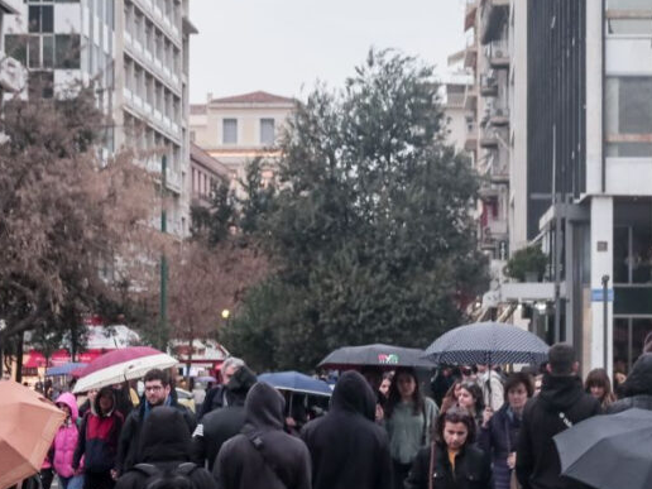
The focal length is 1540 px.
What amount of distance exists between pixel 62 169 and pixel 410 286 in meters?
13.4

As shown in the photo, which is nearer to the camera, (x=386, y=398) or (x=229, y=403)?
(x=229, y=403)

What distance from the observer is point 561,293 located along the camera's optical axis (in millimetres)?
40998

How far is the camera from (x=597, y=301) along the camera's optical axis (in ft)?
107

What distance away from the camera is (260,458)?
8.57 m

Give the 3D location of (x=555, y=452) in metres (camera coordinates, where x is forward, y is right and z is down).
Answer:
(9.95, 1.49, 1.36)

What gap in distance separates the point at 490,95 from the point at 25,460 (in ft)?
232

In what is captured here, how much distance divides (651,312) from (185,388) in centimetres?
1454

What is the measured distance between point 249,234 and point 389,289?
2834 cm

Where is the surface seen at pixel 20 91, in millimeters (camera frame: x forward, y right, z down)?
(39979, -7882, -3944)

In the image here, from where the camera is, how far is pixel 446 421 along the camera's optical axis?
9.79m

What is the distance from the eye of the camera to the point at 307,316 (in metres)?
46.0

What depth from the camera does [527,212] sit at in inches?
2503

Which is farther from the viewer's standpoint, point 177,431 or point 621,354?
point 621,354

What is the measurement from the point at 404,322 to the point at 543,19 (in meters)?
15.3

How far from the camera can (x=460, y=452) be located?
9.79m

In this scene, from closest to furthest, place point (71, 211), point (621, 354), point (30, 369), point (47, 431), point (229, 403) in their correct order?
1. point (47, 431)
2. point (229, 403)
3. point (71, 211)
4. point (621, 354)
5. point (30, 369)

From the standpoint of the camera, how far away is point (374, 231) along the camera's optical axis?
46.2m

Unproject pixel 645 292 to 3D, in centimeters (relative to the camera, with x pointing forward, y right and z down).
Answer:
(4328, 901, 136)

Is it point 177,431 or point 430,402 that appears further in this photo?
point 430,402

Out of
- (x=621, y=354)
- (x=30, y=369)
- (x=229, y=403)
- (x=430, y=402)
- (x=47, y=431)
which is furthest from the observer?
(x=30, y=369)

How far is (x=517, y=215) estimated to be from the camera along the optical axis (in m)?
67.3

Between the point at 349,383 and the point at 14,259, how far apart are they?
89.3ft
